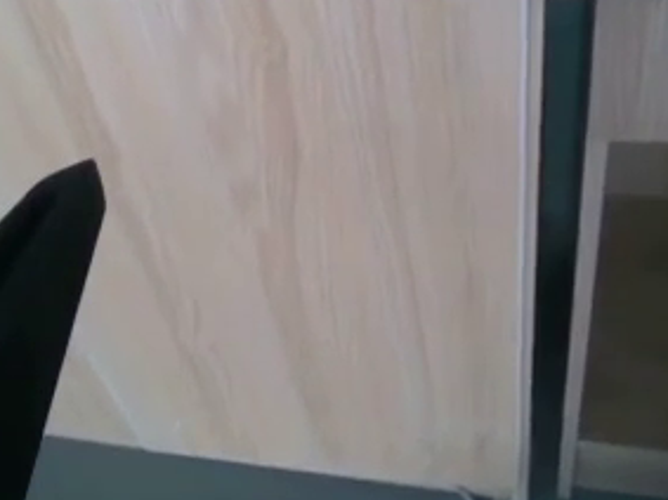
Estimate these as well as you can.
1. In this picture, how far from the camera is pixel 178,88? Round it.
approx. 50 cm
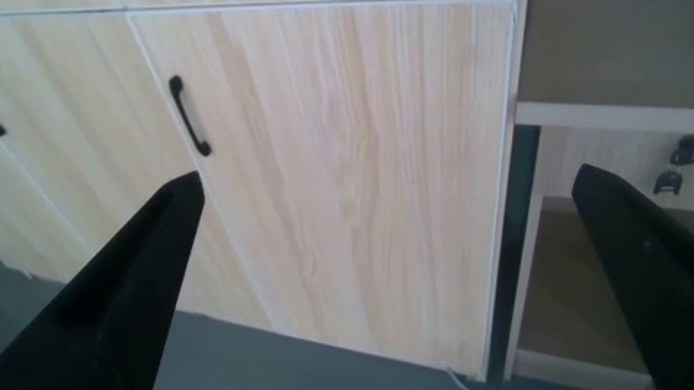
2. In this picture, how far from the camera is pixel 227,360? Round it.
approx. 103 cm
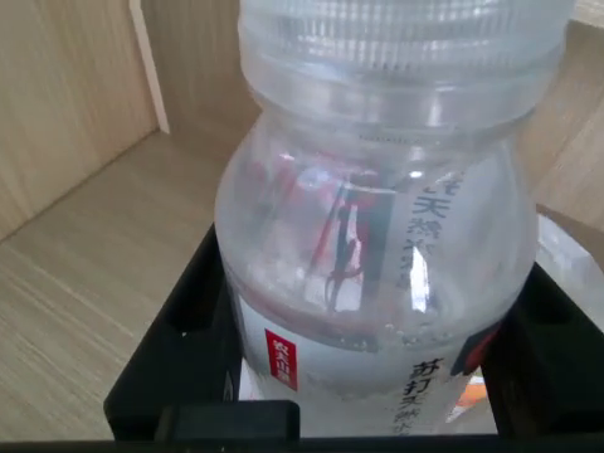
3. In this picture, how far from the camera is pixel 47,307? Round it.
approx. 32 cm
